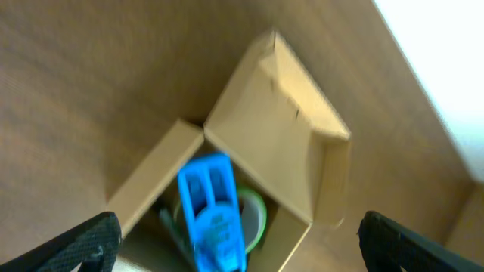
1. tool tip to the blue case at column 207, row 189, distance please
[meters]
0.15 metres
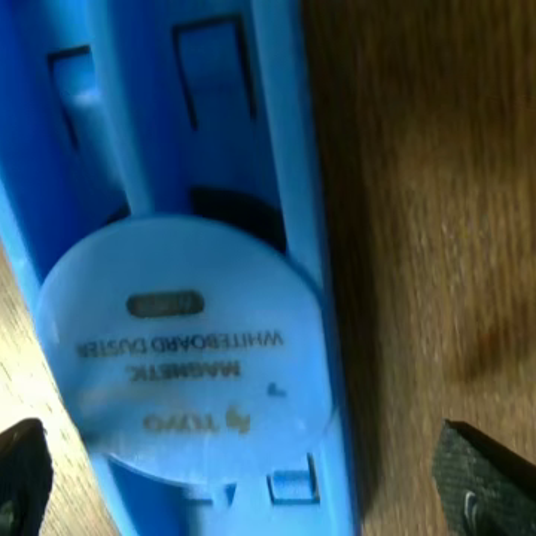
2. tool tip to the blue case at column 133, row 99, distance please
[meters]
0.07 metres
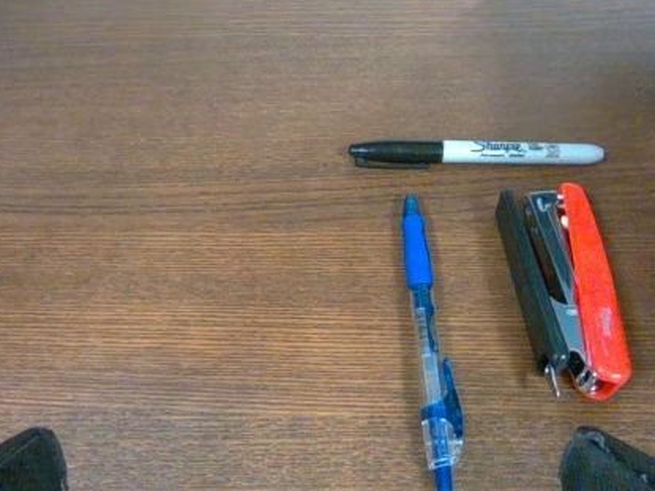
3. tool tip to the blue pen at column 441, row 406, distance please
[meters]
0.12 metres
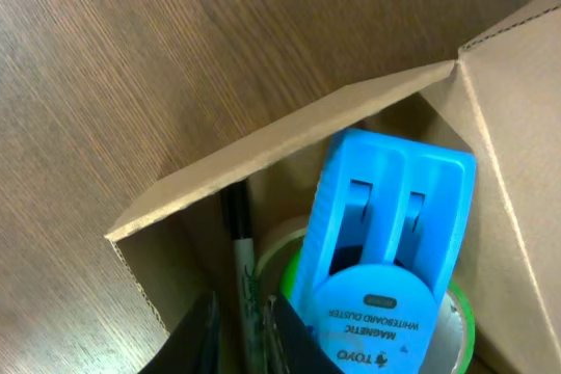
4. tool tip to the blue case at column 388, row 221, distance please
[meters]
0.06 metres
